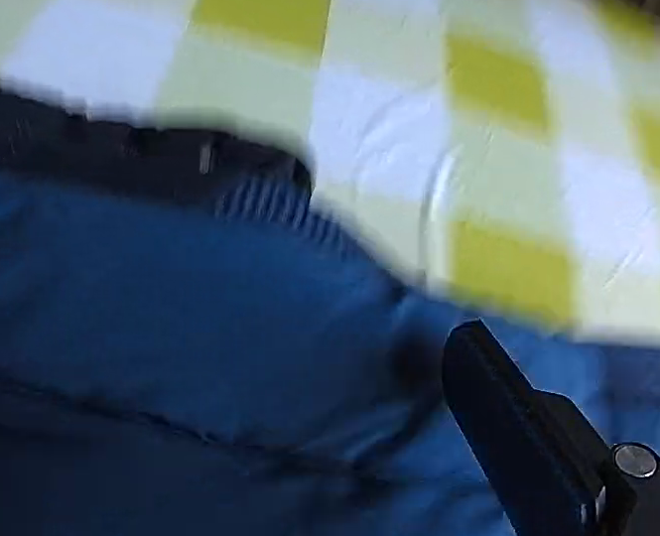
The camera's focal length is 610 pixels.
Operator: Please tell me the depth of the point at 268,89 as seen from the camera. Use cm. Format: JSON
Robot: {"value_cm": 21.5}
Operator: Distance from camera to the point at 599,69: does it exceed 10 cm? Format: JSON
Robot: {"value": true}
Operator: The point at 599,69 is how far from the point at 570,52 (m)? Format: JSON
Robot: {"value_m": 0.019}
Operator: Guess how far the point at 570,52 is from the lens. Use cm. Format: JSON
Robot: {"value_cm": 29.1}
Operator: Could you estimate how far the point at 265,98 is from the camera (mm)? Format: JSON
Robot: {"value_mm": 212}
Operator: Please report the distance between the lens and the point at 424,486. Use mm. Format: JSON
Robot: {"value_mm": 129}
